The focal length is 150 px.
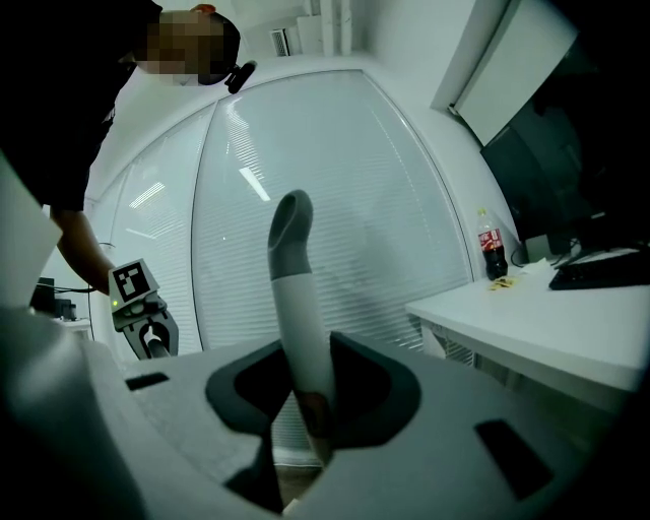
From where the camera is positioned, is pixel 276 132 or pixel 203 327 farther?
pixel 276 132

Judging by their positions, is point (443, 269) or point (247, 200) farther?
point (247, 200)

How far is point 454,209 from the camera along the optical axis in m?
0.509

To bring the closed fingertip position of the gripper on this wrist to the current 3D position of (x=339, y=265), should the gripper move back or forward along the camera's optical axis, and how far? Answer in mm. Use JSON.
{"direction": "forward", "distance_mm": 420}

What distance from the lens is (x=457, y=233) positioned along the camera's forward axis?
50.7 centimetres

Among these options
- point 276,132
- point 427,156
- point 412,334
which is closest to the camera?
point 412,334

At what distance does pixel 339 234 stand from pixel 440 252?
0.402m

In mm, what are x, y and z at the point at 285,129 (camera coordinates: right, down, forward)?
(-172, -654, 624)

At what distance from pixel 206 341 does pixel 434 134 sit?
144.8 centimetres

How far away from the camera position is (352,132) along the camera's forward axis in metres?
0.599

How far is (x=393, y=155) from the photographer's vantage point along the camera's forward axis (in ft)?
1.874

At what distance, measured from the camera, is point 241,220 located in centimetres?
56.7

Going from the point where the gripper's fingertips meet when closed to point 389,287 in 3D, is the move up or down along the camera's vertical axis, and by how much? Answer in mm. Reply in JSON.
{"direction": "down", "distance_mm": 46}

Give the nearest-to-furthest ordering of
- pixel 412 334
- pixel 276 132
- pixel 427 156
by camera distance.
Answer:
pixel 412 334 → pixel 427 156 → pixel 276 132

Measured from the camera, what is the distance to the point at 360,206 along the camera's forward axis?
21.61 inches

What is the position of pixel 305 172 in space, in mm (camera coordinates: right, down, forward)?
(-62, -362, 582)

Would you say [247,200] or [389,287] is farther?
[247,200]

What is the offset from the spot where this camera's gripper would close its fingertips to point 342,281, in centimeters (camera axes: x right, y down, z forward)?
(8.4, 2.3, 41.2)

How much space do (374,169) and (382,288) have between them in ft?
1.587

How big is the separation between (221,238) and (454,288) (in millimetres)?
950

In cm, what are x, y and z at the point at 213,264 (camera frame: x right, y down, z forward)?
(-43.0, 1.9, 54.9)

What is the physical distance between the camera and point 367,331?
49.2 centimetres

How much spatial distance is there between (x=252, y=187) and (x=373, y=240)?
53.6 cm

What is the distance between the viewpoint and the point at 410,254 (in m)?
0.514

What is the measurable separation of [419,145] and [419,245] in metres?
0.518

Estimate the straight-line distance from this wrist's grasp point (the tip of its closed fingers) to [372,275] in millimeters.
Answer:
449

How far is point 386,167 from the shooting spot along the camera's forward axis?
0.565 meters
